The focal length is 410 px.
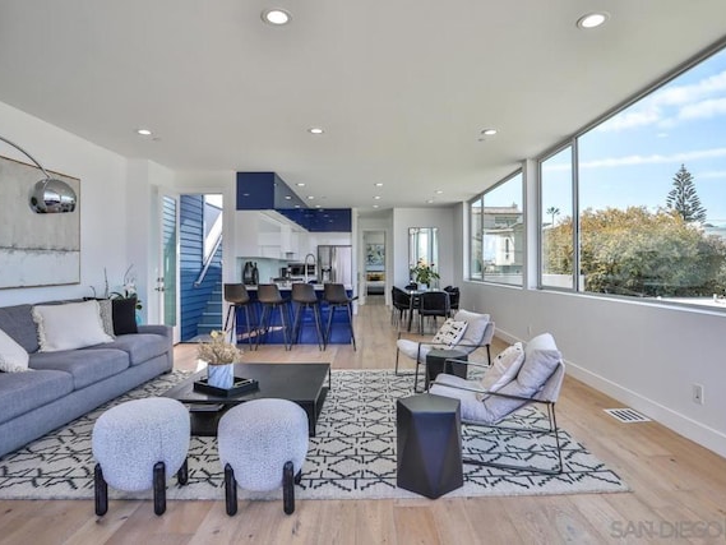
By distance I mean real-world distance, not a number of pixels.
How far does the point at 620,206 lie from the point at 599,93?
106cm

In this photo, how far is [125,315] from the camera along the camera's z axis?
4490 mm

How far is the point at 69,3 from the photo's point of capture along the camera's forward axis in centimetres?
236

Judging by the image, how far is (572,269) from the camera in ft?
15.6

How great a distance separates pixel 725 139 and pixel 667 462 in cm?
222

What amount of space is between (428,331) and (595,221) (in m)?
3.97

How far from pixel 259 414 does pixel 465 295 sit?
26.5 ft

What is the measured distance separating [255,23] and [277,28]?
0.43ft

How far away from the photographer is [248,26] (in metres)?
2.55

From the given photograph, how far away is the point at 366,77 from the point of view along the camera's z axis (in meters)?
3.23

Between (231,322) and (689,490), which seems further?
(231,322)

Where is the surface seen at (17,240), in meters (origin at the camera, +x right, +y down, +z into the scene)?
(-3.26, -0.30, 3.95)

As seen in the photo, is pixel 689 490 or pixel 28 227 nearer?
pixel 689 490

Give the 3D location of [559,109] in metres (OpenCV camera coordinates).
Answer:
(1.88, -1.56, 3.86)

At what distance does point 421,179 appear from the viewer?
711 centimetres

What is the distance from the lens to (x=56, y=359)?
3388 mm

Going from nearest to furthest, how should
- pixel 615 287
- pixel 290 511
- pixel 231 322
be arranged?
pixel 290 511 < pixel 615 287 < pixel 231 322

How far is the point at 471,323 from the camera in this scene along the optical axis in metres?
4.12

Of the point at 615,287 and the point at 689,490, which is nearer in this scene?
the point at 689,490

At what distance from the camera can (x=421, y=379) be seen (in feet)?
14.5

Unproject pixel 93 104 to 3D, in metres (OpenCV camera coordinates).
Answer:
(-2.46, -1.54, 3.81)

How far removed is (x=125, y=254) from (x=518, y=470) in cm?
560

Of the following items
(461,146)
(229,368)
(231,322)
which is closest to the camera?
(229,368)
